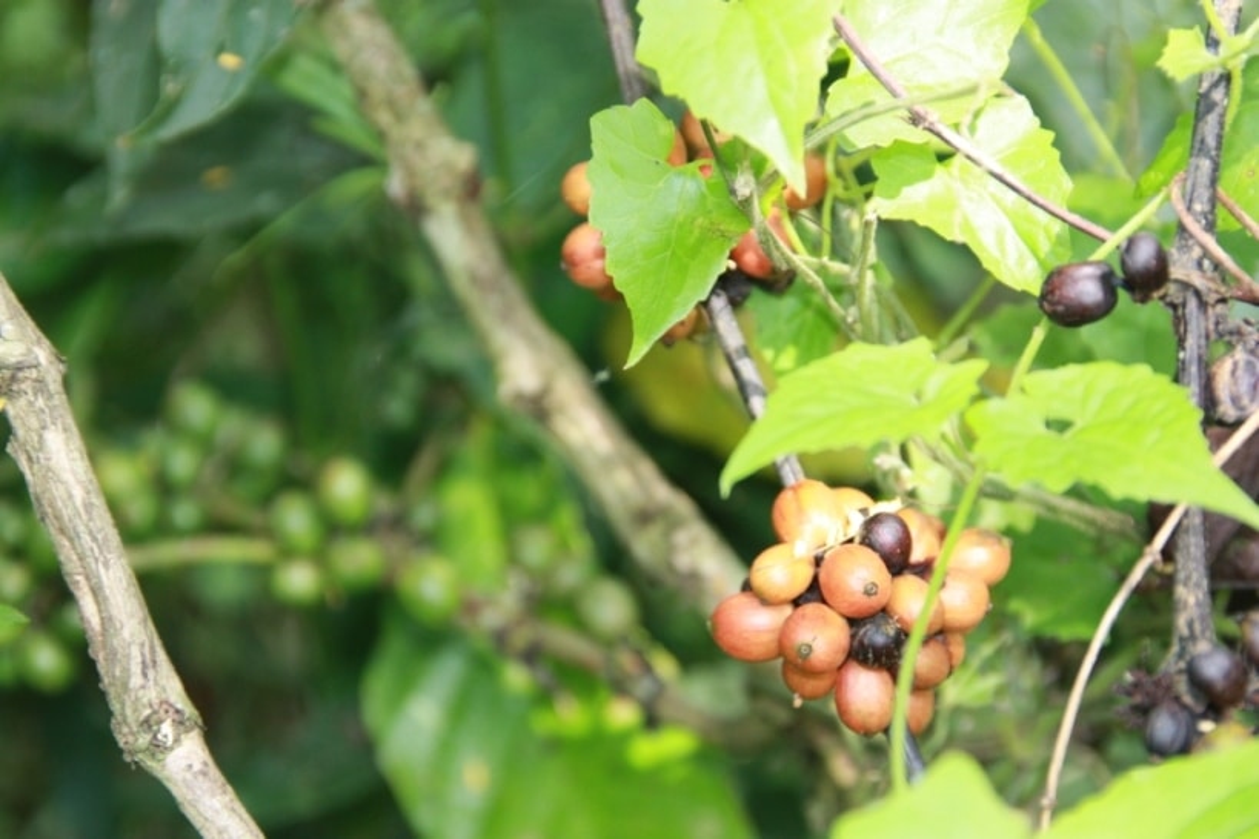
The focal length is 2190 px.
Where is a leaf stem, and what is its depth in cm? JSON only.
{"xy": [923, 630], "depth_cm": 35.6}
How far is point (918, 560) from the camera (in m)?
0.393
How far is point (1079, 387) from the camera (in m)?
0.360
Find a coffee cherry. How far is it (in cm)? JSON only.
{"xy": [1078, 294], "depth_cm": 37.8}
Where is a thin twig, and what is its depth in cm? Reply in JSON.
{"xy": [961, 140], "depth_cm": 39.1}
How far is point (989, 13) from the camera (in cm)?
40.1
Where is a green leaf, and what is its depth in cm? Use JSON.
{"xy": [657, 220], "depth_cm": 39.9}
